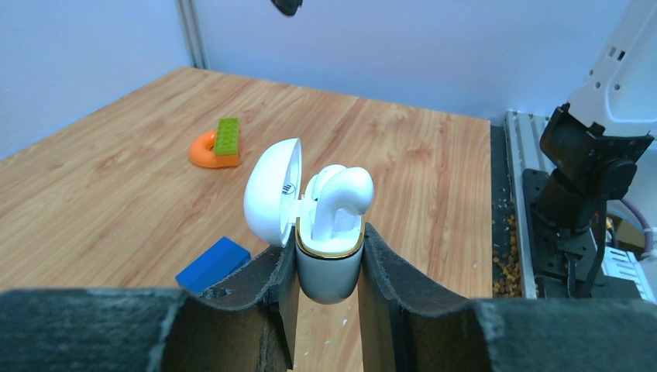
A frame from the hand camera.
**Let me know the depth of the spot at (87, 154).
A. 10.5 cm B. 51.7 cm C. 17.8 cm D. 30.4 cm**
B. 51.7 cm

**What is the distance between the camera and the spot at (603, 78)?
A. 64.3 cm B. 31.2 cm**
B. 31.2 cm

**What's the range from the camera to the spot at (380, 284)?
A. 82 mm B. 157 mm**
A. 82 mm

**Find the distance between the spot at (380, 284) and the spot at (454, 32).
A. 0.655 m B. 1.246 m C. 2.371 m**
A. 0.655 m

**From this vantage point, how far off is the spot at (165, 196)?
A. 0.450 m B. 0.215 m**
A. 0.450 m

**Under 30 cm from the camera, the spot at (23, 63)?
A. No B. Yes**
A. No

